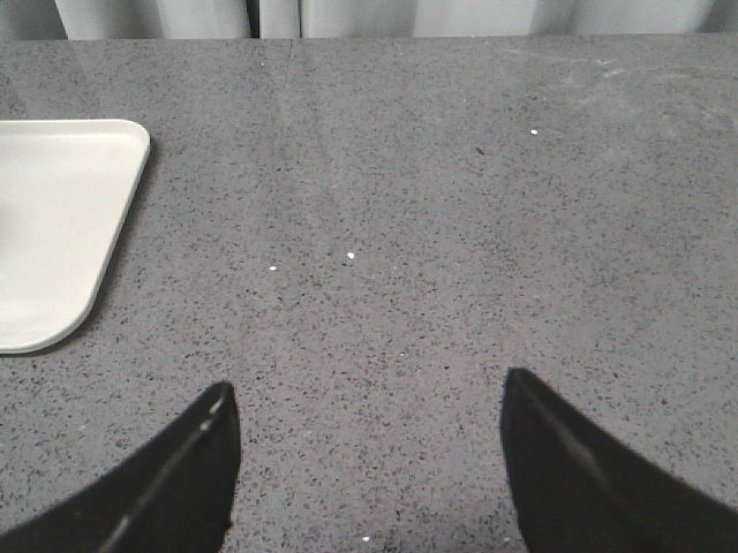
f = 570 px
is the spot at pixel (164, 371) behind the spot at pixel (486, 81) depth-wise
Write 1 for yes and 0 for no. 0
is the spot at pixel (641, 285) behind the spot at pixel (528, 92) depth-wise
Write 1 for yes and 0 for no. 0
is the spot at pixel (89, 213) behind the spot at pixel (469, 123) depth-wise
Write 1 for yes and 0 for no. 0
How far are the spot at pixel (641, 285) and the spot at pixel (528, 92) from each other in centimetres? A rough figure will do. 23
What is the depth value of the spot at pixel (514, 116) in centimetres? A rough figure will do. 49
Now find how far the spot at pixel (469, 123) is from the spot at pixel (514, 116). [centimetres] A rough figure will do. 4
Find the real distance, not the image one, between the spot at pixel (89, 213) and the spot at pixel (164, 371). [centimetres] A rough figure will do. 15
